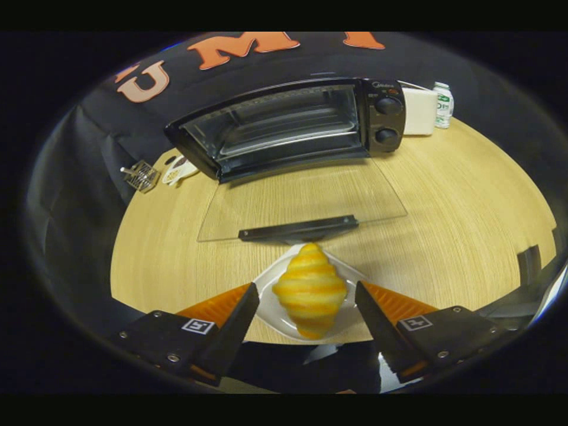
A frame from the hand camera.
distance camera pixel (287, 202)
In cm, please. -> 30.3 cm
What's the camera's distance to the door handle near (297, 229) in cm? -> 21.9 cm
